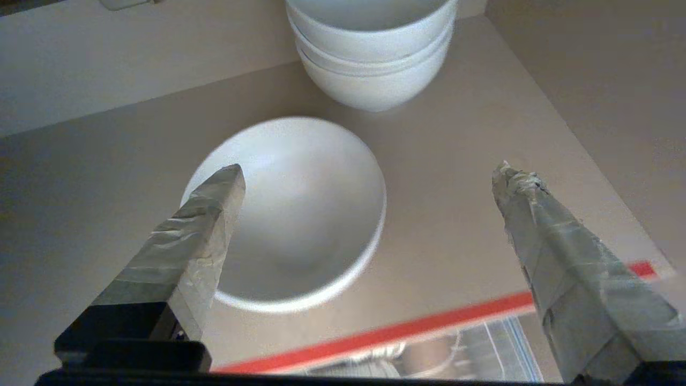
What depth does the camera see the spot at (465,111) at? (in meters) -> Estimated at 0.268 metres.
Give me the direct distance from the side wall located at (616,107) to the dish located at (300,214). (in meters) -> About 0.211 metres.
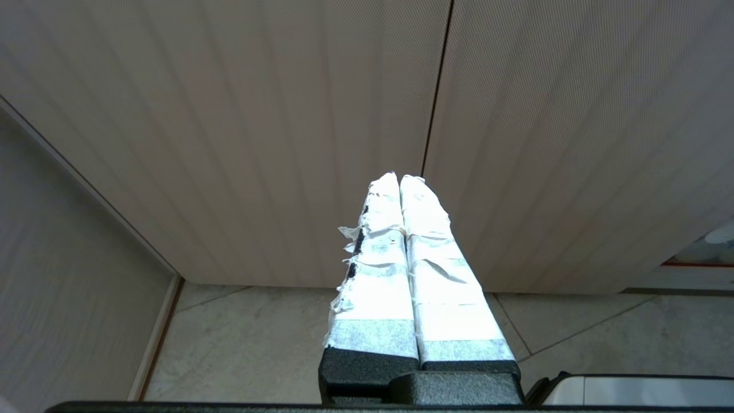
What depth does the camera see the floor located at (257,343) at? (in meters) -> Estimated at 0.697 metres.
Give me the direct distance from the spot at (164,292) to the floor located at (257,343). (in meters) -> About 0.207 metres.
